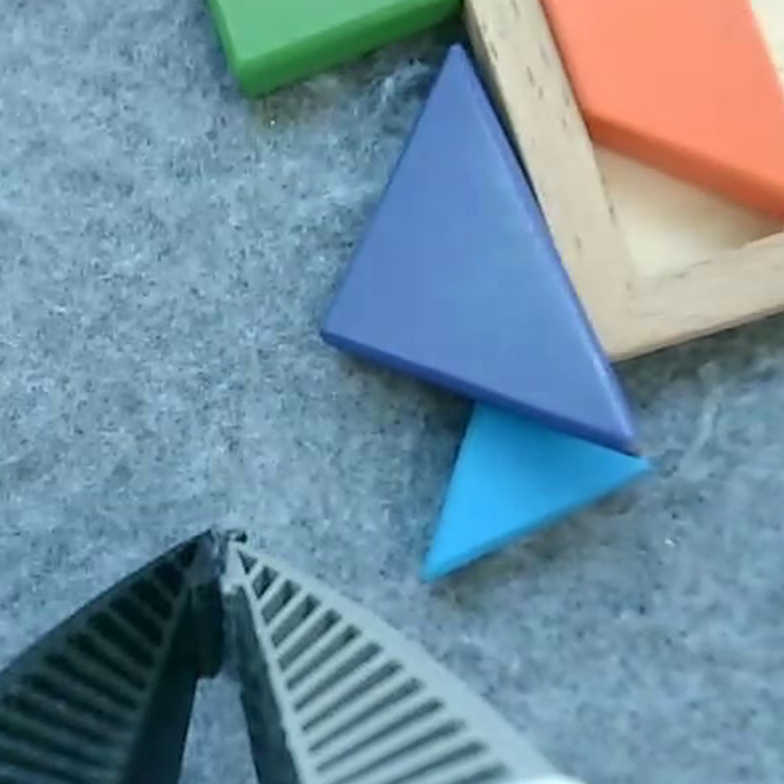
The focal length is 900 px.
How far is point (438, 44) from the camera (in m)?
0.137
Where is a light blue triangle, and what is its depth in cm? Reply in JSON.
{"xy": [524, 474], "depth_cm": 12.2}
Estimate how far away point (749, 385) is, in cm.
12.8
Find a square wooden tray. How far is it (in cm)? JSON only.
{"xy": [669, 265], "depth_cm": 12.4}
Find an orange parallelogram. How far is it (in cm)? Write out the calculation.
Location: (657, 34)
Endpoints: (585, 115), (765, 47)
Span in the image = sqrt((765 - 585)^2 + (115 - 47)^2) = 192 px
Physical span: about 2.5 cm
Depth = focal length * physical span / span in the image = 900 * 2.5 / 192 = 11.7 cm
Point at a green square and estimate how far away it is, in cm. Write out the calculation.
Location: (299, 10)
Endpoints: (215, 20), (438, 20)
Span in the image = 438 - 215 = 223 px
Physical span: about 3.3 cm
Depth = focal length * physical span / span in the image = 900 * 3.3 / 223 = 13.3 cm
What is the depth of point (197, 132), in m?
0.144
